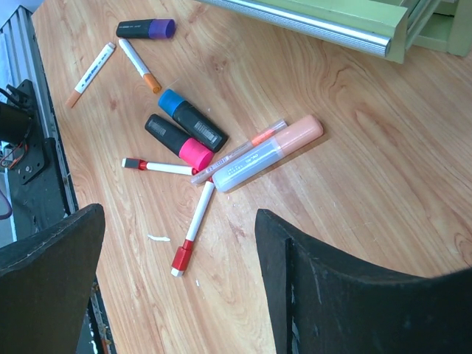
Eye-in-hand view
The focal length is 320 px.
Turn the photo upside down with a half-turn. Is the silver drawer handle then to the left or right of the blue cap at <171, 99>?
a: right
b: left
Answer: b: left
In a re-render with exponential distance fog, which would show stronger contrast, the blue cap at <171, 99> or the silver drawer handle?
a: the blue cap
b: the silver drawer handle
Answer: b: the silver drawer handle
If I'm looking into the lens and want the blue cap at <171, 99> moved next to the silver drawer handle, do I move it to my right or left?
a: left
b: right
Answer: a: left
